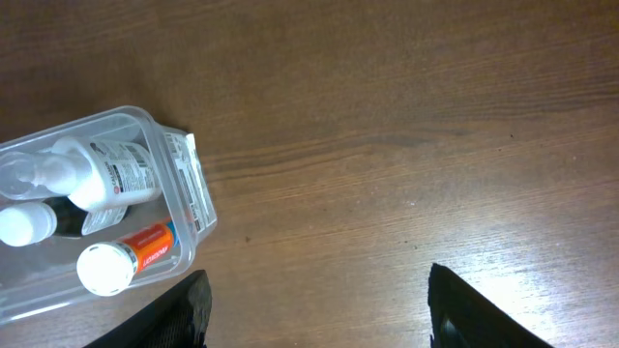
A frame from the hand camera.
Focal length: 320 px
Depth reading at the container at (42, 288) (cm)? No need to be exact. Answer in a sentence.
The estimated depth of the container at (42, 288) from the camera is 35 cm.
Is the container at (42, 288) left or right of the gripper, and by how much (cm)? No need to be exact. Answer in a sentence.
Laterally, the container at (42, 288) lies away from the gripper tips by 30 cm to the left.
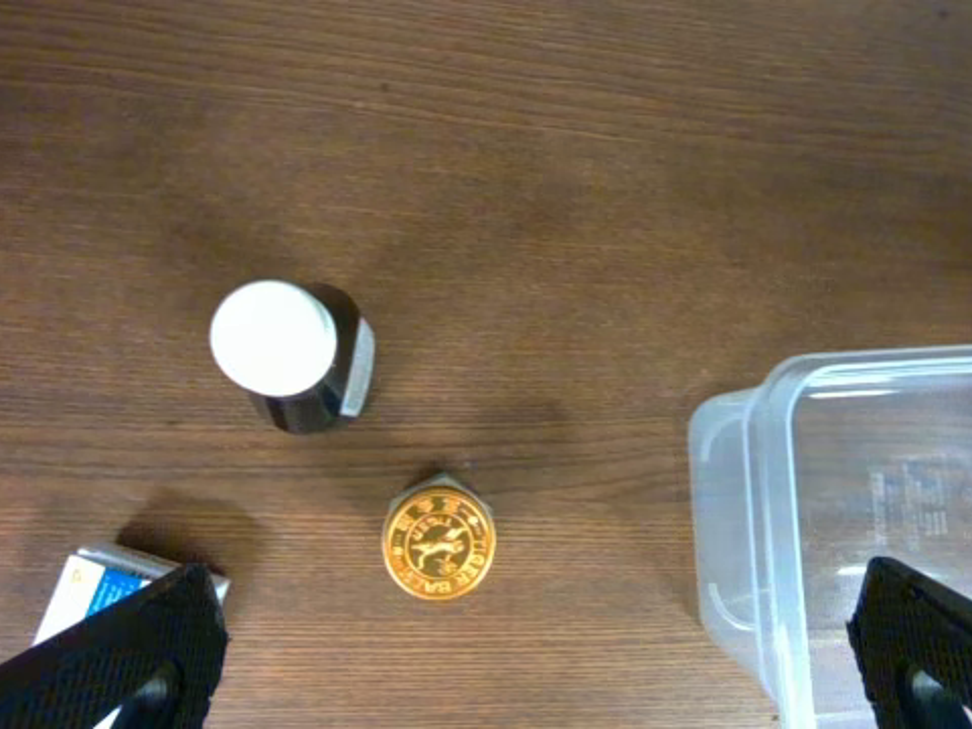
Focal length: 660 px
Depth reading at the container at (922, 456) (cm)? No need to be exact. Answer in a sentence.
The estimated depth of the container at (922, 456) from the camera is 32 cm.
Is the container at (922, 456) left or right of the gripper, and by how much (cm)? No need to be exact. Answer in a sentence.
Laterally, the container at (922, 456) lies away from the gripper tips by 19 cm to the right.
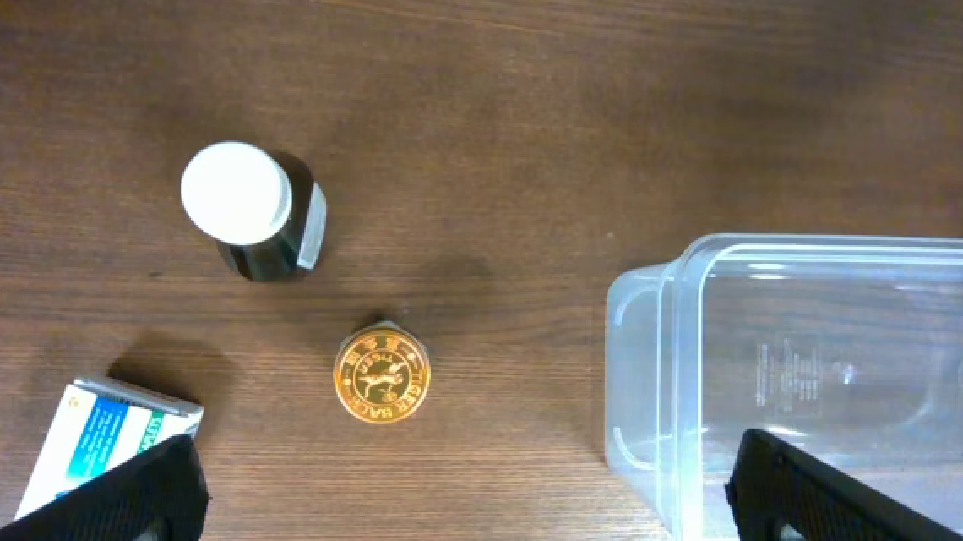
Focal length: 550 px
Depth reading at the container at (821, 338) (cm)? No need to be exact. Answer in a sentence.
The estimated depth of the container at (821, 338) from the camera is 32 cm.
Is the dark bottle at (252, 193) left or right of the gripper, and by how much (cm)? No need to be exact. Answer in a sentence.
Laterally, the dark bottle at (252, 193) lies away from the gripper tips by 7 cm to the left.
